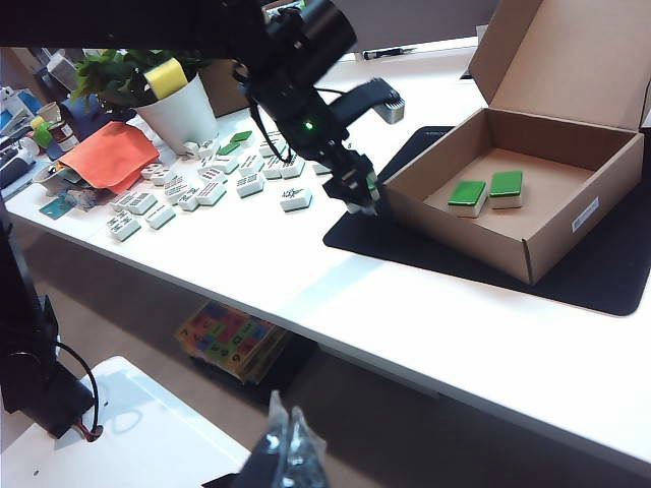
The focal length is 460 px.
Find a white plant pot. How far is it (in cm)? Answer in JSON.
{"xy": [181, 117], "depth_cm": 101.7}
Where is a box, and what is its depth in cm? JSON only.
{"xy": [561, 66], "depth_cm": 55.9}
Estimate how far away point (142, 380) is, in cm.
57.8
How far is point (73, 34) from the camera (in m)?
0.37
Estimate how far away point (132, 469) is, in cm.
48.0
